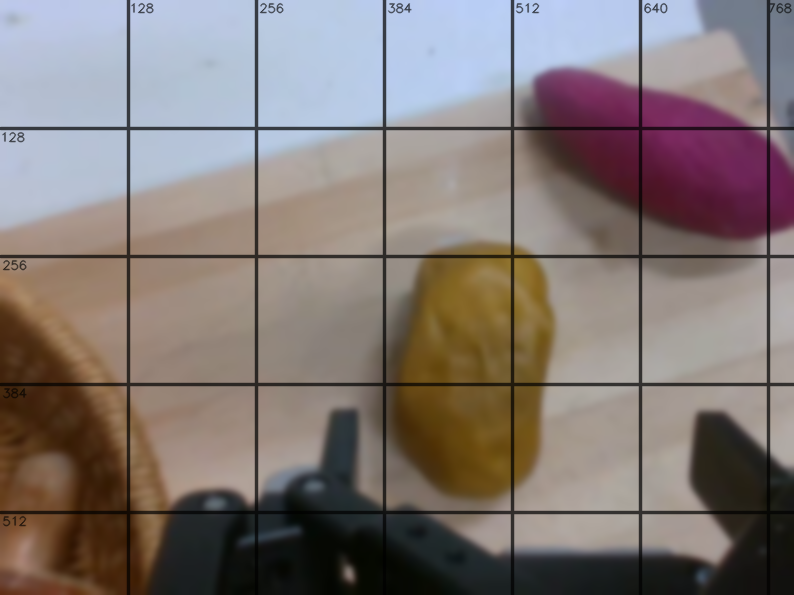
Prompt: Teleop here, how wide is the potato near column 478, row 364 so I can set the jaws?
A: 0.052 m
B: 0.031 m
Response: A

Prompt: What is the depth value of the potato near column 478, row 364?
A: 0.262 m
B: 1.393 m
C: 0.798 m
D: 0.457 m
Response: A

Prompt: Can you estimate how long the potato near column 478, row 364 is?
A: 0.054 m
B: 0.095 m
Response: B

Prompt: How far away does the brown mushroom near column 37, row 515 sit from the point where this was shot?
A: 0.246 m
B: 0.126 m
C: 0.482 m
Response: A

